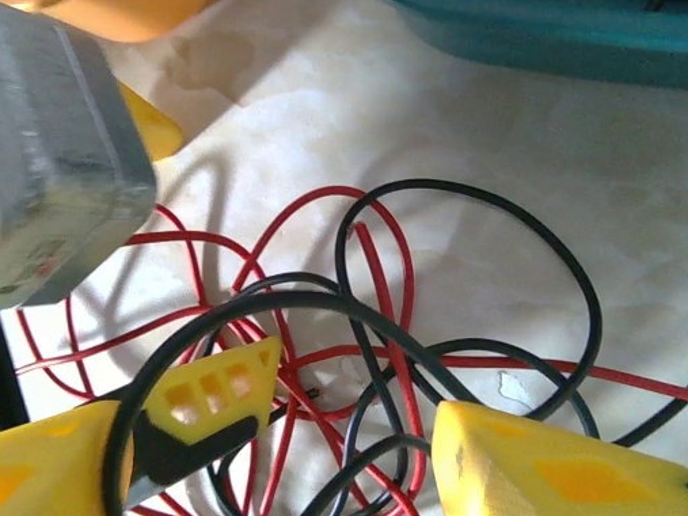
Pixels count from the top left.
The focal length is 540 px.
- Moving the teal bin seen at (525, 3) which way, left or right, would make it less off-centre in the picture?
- Left.
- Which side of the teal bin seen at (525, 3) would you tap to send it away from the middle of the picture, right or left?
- Left.
